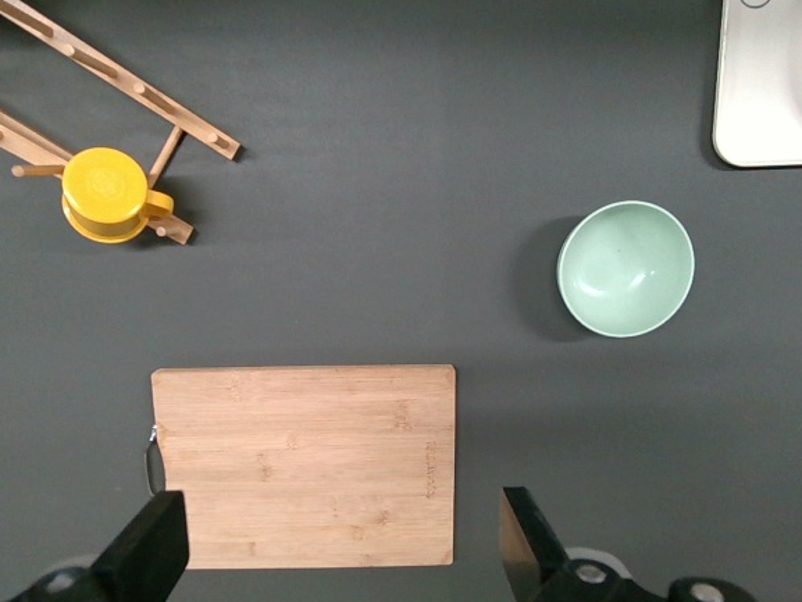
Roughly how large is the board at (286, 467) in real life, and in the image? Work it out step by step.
True size: about 32.5 cm
Opposite edges: (166, 469), (453, 465)
Apparent size = sqrt((453 - 166)^2 + (469 - 465)^2) = 287 px
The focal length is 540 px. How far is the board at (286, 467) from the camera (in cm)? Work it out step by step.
Distance from the camera = focal length * true size / apparent size = 540 * 32.5 / 287 = 61.1 cm
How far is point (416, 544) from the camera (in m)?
0.625
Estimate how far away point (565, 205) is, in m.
0.573
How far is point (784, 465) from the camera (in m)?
0.624
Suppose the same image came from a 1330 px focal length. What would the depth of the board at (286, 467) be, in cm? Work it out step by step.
Distance from the camera = focal length * true size / apparent size = 1330 * 32.5 / 287 = 150.6 cm
